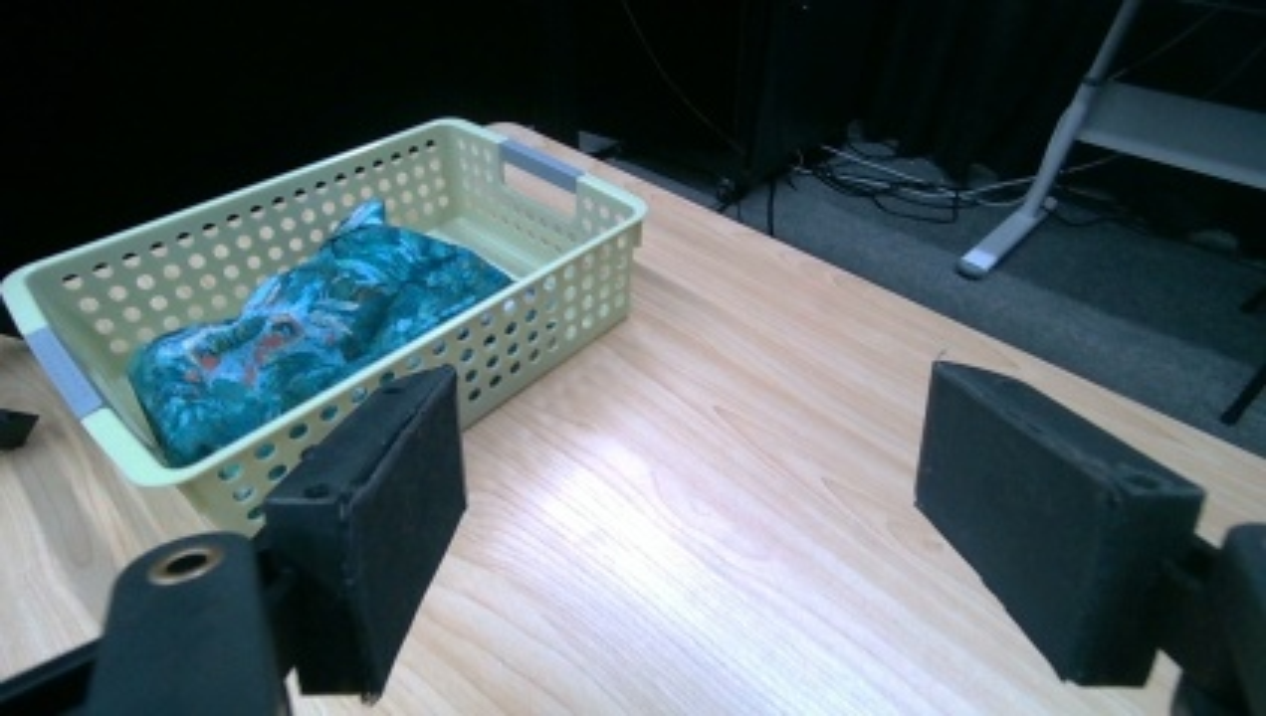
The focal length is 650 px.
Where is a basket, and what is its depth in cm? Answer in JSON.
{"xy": [595, 246], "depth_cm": 37.0}
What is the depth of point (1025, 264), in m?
1.669
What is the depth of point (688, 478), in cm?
35.3
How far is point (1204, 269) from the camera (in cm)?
165.5
